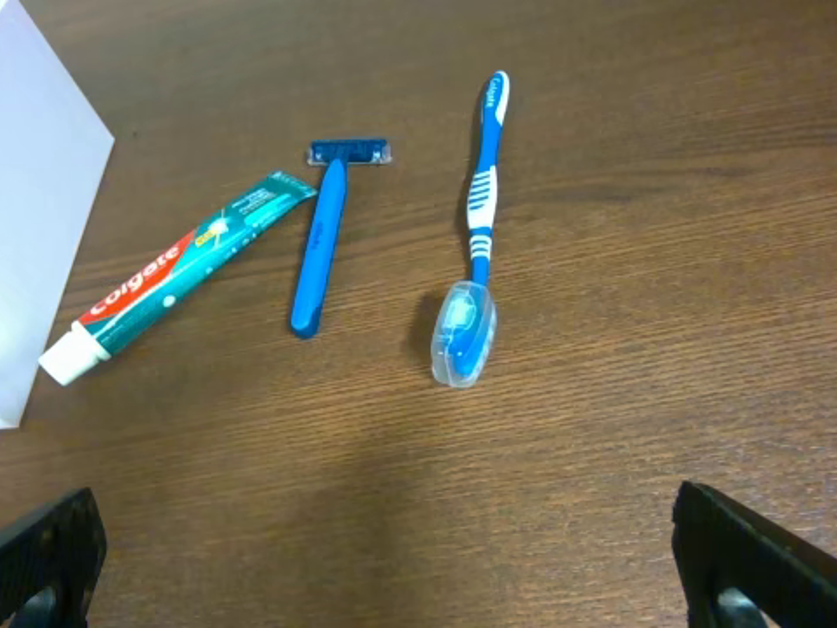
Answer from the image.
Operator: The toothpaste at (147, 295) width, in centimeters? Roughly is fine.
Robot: Approximately 2 centimeters.
